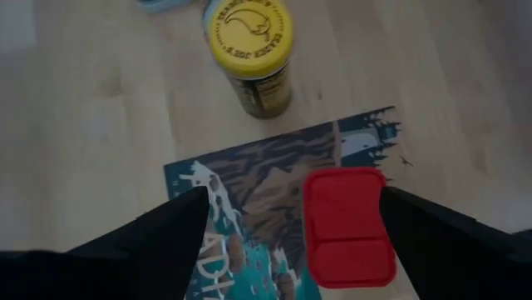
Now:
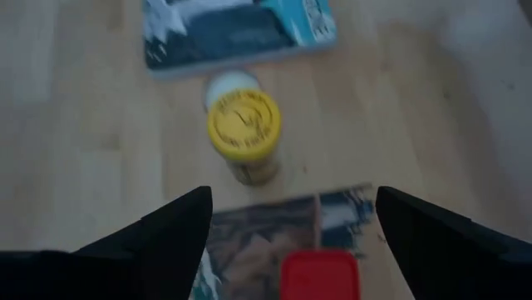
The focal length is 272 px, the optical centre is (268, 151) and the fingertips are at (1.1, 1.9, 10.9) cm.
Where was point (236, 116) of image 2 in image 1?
[240, 24]
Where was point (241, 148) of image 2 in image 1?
[249, 59]
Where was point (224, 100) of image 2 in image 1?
[224, 8]
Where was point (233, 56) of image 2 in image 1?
out of view
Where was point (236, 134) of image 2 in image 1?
[242, 44]
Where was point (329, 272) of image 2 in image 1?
[355, 187]
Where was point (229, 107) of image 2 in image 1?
[231, 13]
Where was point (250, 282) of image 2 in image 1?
[271, 213]
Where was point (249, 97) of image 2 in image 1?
[254, 1]
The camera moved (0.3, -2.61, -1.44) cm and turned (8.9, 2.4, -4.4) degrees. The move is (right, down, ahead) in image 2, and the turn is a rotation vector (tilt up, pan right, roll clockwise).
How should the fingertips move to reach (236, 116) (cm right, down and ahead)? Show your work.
Match in image 1: (240, 24)
Lens distortion: small
Corrected for the turn = (240, 24) rotated by (-8.9, -2.4, 4.4) degrees = (238, 70)
Shift in y = 70 - 116 = -46 px
Pixels from centre = 70 - 151 = -81 px
Depth = (focal length * move down - pixels from centre * move ahead) / shift = (272 * (-2.61) - (-81) * (-1.44)) / (-46) = (-709.92 - 116.64) / (-46) = -826.56 / (-46) = 18.0 cm
Right of the camera = (x - centre x) * depth / focal length = (236 - 268) * 18.0 / 272 = -2.1 cm
Down from the camera = (y - centre y) * depth / focal length = (116 - 151) * 18.0 / 272 = -2.3 cm
Offset = (right, down, depth) - fingertips = (-2.1, -2.3, 18.0) - (1.1, 1.9, 10.9) = (-3.2, -4.2, 7.1) cm
Would the fingertips close on that exact spot? no
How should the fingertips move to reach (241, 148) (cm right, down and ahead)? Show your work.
Match in image 1: (249, 59)
Lens distortion: small
Corrected for the turn = (249, 59) rotated by (-8.9, -2.4, 4.4) degrees = (244, 102)
Shift in y = 102 - 148 = -46 px
Pixels from centre = 102 - 151 = -49 px
Depth = (focal length * move down - pixels from centre * move ahead) / shift = (272 * (-2.61) - (-49) * (-1.44)) / (-46) = (-709.92 - 70.56) / (-46) = -780.48 / (-46) = 17.0 cm
Right of the camera = (x - centre x) * depth / focal length = (241 - 268) * 17.0 / 272 = -1.7 cm
Down from the camera = (y - centre y) * depth / focal length = (148 - 151) * 17.0 / 272 = -0.2 cm
Offset = (right, down, depth) - fingertips = (-1.7, -0.2, 17.0) - (1.1, 1.9, 10.9) = (-2.8, -2.1, 6.1) cm
Would the fingertips close on that exact spot? no
